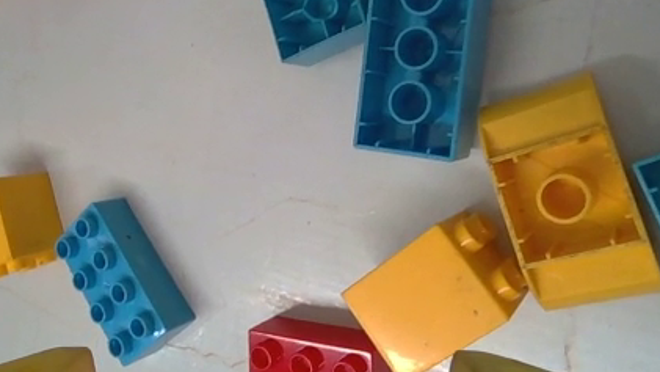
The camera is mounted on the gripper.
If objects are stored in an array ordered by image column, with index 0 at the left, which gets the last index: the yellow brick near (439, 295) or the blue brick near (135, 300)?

the yellow brick

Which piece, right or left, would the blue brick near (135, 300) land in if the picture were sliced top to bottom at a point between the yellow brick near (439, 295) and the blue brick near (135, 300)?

left

